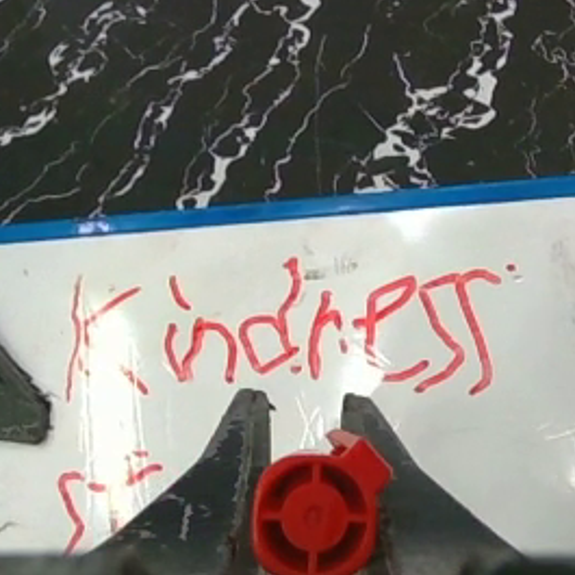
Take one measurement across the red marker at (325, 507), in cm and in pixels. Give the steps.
Real span ≈ 1.3 cm
Edge pixels: (257, 492), (377, 520)
Span in the image = sqrt((377 - 257)^2 + (520 - 492)^2) = 123 px
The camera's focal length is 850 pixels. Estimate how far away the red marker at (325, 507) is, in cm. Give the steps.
Depth = focal length * real span / span in the image = 850 * 1.3 / 123 = 9.0 cm
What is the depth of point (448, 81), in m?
0.508
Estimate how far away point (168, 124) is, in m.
0.533
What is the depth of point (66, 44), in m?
0.613
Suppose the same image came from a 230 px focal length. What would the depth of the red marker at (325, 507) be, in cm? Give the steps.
Depth = focal length * real span / span in the image = 230 * 1.3 / 123 = 2.4 cm
